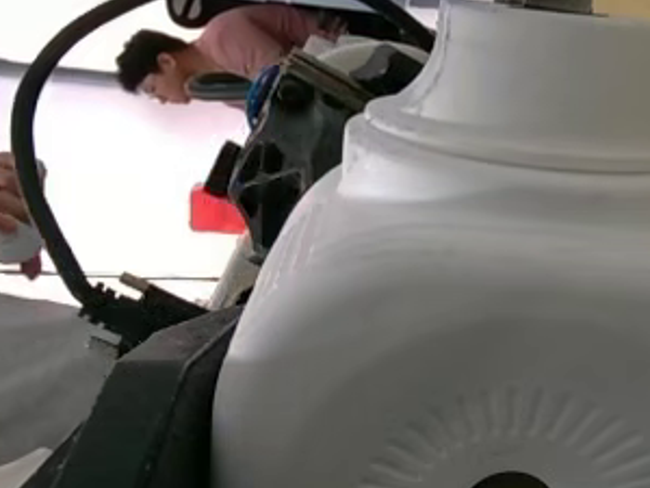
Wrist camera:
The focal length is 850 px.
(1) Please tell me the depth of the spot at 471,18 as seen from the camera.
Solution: About 7.1 centimetres.
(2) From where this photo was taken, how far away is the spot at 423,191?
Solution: About 7.3 centimetres.
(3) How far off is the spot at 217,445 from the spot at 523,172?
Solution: About 3.5 centimetres.
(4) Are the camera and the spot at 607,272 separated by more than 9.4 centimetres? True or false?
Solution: False.
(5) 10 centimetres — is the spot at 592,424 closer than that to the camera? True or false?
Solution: True.
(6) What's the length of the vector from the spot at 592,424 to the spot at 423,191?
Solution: About 2.5 centimetres.
